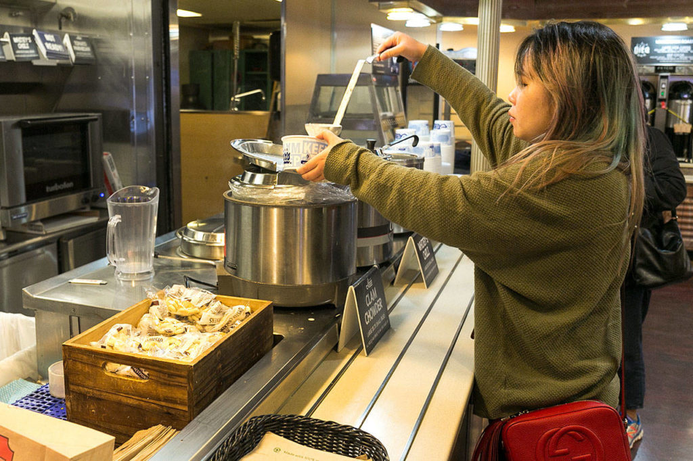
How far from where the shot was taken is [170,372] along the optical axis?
106 cm

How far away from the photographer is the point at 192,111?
5836 millimetres

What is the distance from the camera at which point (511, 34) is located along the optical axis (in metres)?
8.97

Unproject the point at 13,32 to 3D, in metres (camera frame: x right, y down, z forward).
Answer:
(-1.75, -1.04, 3.40)

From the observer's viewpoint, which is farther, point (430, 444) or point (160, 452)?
point (430, 444)

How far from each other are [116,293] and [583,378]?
1095 mm

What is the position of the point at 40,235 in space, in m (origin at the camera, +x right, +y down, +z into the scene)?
(-1.57, 0.03, 3.33)

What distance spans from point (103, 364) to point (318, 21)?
3458 millimetres

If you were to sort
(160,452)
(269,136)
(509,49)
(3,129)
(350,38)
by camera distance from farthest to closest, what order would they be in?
(509,49), (269,136), (350,38), (3,129), (160,452)

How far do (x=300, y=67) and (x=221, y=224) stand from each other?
2.19 m

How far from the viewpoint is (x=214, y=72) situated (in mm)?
8250

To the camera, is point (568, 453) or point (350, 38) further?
point (350, 38)

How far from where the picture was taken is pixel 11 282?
317cm

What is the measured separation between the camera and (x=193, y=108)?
7961mm

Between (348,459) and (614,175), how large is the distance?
2.37 feet

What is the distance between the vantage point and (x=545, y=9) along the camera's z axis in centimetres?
410

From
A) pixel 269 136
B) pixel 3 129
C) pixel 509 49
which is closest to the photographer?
pixel 3 129

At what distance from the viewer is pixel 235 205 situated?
1.49m

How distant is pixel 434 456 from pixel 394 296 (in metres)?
0.93

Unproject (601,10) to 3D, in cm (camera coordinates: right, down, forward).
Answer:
(170, -147, 433)

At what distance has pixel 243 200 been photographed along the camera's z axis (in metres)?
1.48

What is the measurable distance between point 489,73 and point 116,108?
7.81 ft

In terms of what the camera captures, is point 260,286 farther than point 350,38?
No
